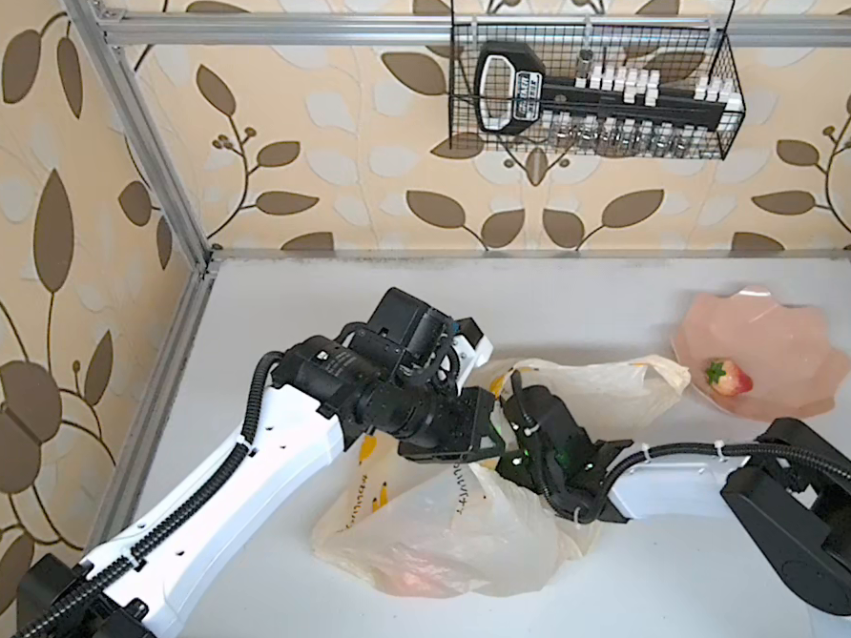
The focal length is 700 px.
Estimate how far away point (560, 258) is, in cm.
124.8
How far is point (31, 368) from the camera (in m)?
0.84
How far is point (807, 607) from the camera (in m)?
0.54
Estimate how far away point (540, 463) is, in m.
0.75
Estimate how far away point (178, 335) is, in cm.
118.3
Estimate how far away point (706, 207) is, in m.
1.18
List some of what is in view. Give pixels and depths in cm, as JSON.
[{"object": "black white tool set", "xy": [573, 107], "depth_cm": 85.4}]
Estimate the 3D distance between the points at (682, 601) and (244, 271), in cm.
87.2
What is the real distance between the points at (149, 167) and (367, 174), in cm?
33.8
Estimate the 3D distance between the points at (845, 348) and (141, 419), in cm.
109.8
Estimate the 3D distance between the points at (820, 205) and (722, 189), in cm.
17.8
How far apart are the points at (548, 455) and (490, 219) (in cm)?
56.4
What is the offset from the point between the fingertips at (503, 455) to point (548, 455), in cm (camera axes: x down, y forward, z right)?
0.0, 0.0, 4.8
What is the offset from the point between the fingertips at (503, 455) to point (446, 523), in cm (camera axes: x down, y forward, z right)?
7.2, 0.1, -6.0
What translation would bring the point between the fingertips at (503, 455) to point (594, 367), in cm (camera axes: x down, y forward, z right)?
-8.9, 7.9, 10.9
